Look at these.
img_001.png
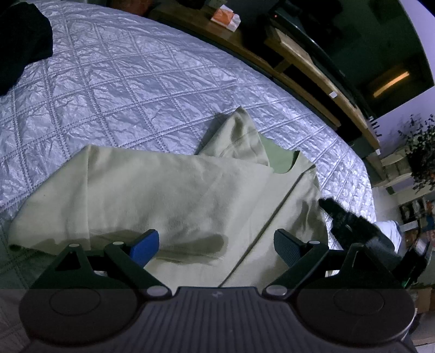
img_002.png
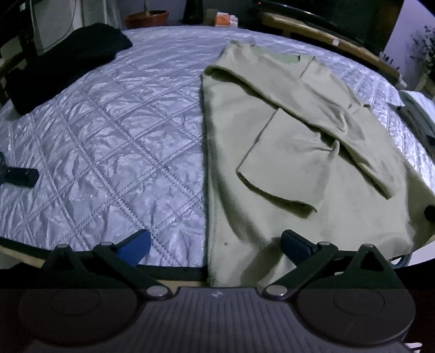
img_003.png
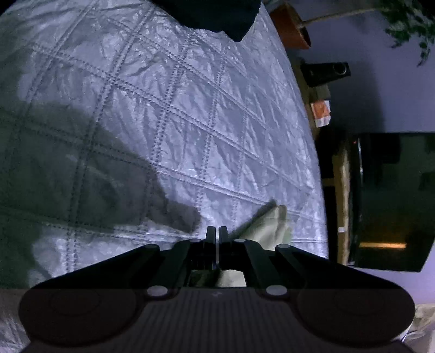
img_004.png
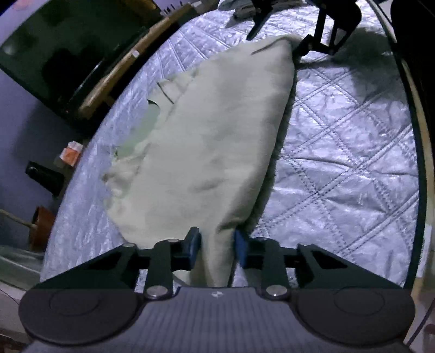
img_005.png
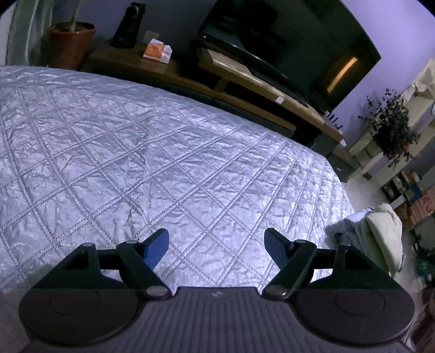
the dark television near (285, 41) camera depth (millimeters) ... 835
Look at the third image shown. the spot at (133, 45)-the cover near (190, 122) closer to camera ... spot at (133, 45)
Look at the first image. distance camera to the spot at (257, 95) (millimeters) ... 360
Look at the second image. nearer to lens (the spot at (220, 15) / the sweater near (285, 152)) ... sweater near (285, 152)
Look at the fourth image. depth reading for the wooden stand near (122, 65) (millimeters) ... 882
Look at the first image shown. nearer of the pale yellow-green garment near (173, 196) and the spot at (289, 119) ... pale yellow-green garment near (173, 196)
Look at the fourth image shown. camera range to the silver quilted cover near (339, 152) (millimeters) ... 144
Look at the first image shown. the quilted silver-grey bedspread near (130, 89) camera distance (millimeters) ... 226
